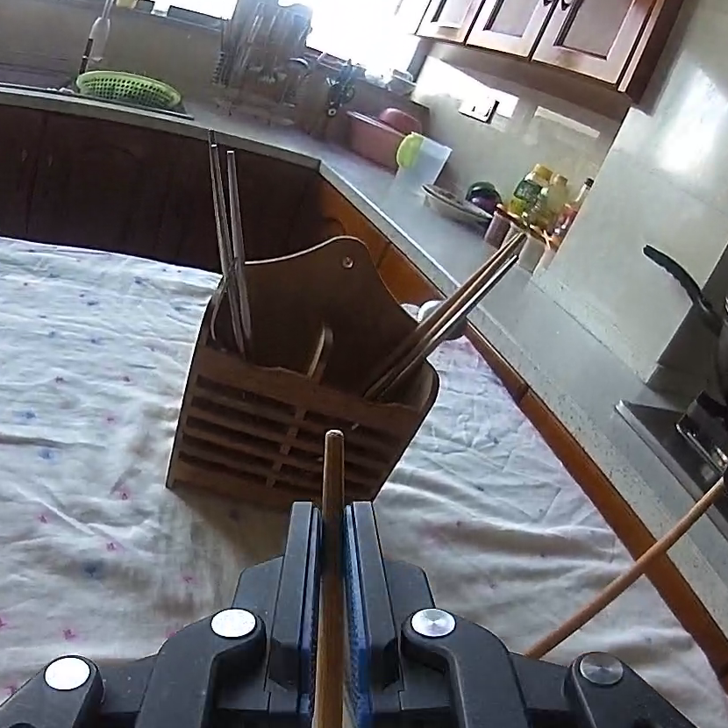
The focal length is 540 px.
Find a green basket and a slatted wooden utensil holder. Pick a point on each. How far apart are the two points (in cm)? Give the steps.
Green basket: at (102, 83), depth ~ 113.5 cm
Slatted wooden utensil holder: at (253, 428), depth ~ 33.2 cm
Gap across the image ~ 95.3 cm
Depth gap = 113.5 - 33.2 = 80.3 cm
Distance = sqrt(gap across the image**2 + depth gap**2) = sqrt(95.3**2 + 80.3**2) = 124.6 cm
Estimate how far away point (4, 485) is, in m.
0.294
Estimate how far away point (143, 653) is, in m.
0.250
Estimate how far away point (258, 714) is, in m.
0.069
